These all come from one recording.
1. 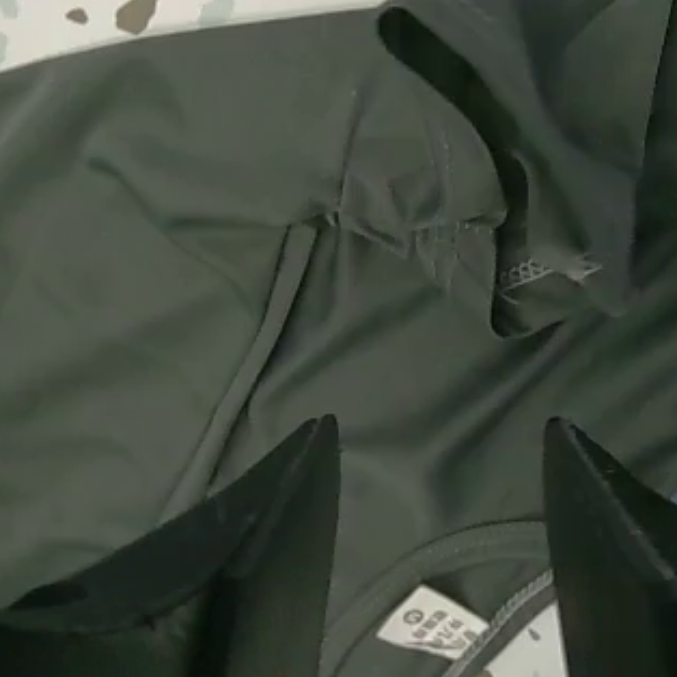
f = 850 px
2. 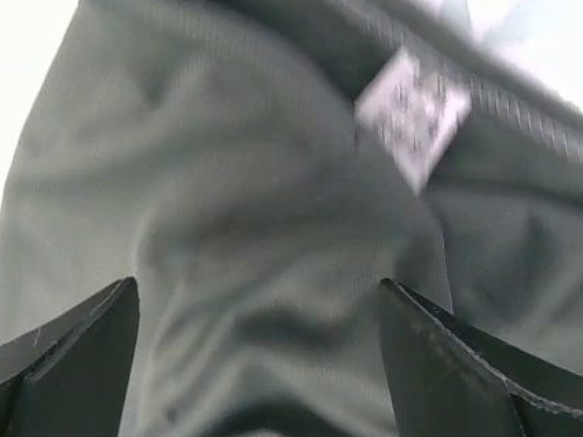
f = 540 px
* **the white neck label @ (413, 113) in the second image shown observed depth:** 131 mm
